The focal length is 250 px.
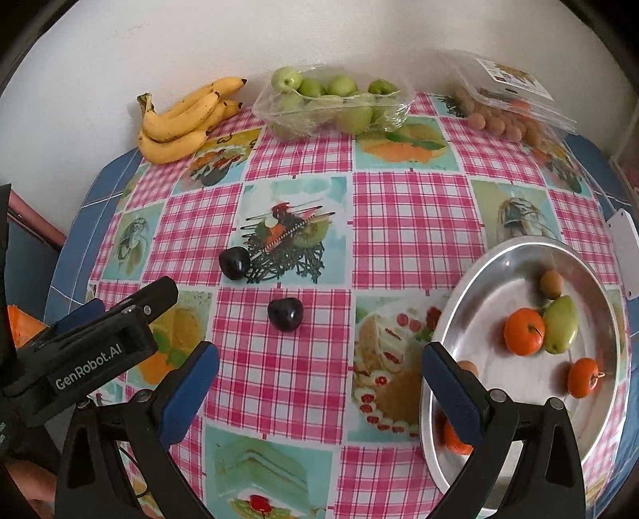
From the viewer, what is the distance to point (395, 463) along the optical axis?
138 millimetres

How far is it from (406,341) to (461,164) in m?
0.199

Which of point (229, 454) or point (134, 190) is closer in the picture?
point (229, 454)

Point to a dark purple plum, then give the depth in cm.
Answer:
(284,313), 17.8 cm

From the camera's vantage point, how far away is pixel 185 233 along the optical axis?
0.257m

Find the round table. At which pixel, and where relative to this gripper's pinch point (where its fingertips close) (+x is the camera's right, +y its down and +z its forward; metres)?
(415, 224), offset (0.087, -0.081, 0.075)

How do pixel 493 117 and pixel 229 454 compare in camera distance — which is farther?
pixel 493 117

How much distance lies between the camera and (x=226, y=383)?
186 millimetres

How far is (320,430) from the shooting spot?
15.9 cm

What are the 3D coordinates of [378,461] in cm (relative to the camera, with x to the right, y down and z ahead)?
(4.5, 14.1, 14.1)

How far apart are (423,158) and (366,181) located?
7.4 centimetres

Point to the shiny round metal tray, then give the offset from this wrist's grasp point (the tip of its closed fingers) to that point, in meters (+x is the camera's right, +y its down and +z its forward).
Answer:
[519,256], offset (0.166, -0.051, 0.023)

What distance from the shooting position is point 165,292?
0.417ft

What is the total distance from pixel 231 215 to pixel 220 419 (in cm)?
20.4

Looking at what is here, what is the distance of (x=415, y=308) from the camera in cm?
18.0

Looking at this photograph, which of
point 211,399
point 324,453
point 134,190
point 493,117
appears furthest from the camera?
point 134,190

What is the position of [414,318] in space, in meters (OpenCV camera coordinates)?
(0.075, 0.035, 0.178)

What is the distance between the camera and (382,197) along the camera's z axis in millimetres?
221

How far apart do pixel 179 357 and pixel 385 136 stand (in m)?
0.332

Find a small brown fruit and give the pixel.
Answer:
[552, 284]

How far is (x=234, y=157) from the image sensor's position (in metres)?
0.286

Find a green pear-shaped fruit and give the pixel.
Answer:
(561,325)
